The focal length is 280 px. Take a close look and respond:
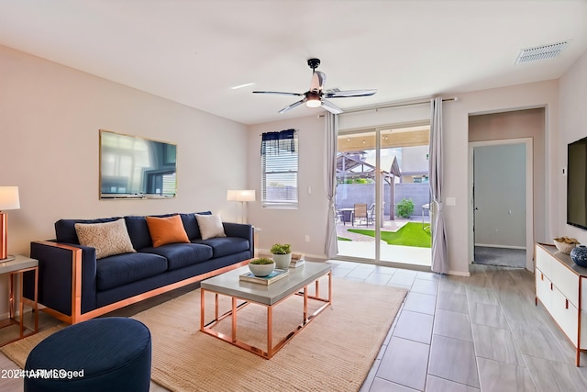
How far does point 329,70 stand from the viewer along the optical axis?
338 centimetres

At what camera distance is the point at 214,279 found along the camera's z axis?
2568mm

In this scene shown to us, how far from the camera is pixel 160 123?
14.1 feet

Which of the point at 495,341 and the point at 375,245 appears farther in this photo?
the point at 375,245

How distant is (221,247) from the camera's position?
3889mm

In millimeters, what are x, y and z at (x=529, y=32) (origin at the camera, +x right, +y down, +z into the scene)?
(2167, -1498, 2586)

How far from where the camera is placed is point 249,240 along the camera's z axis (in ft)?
14.6

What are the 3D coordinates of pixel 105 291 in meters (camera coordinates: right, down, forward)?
(-1.74, 0.89, 2.62)

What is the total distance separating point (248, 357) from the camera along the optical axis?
2.13 meters

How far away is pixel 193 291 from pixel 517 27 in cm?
435

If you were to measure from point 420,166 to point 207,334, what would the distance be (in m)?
3.98

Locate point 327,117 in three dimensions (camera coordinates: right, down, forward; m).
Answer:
(0.63, -1.44, 5.13)

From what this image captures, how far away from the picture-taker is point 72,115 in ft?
10.7

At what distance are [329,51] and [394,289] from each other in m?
2.91

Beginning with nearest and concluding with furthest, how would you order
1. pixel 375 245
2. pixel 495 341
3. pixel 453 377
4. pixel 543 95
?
pixel 453 377 → pixel 495 341 → pixel 543 95 → pixel 375 245

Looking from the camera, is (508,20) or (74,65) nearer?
(508,20)

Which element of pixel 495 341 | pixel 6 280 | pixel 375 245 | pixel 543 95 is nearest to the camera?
pixel 495 341

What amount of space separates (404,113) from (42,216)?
5.07 meters

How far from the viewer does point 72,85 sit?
3254 mm

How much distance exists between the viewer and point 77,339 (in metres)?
1.47

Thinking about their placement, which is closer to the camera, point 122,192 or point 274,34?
point 274,34

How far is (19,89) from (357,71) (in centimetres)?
361

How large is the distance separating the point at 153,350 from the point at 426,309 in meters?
2.64
